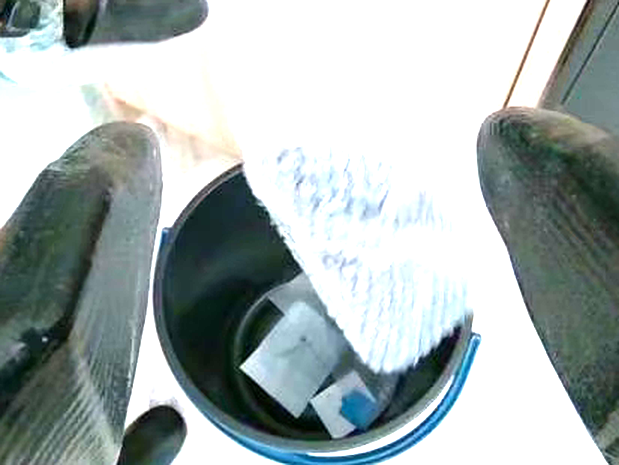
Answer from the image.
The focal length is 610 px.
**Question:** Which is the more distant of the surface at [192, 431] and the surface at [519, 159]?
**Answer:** surface at [192, 431]

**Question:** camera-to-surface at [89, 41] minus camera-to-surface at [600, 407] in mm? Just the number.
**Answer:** 132

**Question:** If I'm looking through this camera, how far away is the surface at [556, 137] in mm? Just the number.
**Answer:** 81

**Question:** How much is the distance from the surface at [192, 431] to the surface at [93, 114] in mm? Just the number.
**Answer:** 573

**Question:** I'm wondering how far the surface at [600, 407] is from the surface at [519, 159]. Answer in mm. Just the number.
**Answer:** 33

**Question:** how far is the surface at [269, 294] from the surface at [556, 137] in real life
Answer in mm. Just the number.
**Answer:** 696

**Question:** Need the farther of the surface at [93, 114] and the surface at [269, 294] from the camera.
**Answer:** surface at [93, 114]

